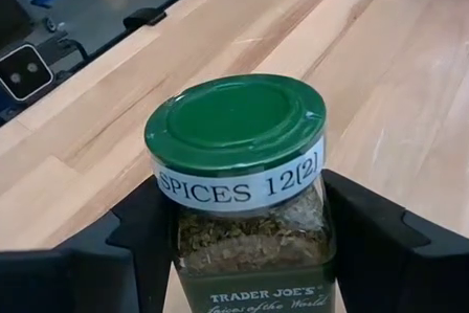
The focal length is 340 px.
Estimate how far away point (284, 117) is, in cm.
7.9
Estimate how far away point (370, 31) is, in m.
0.28
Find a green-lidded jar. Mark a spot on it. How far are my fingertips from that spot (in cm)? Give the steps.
Where the fingertips would meet: at (247, 184), depth ~ 10.9 cm
Green-lidded jar: at (236, 133), depth ~ 7.8 cm
Ahead = object depth - fingertip depth = 7.8 - 10.9 = -3.1 cm
Right of the fingertips ~ -0.6 cm
Down from the fingertips ~ -1.7 cm
Distance = sqrt(ahead**2 + right**2 + down**2) = sqrt((-3.1)**2 + (-0.6)**2 + (-1.7)**2) = 3.6 cm
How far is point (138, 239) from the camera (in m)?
0.07
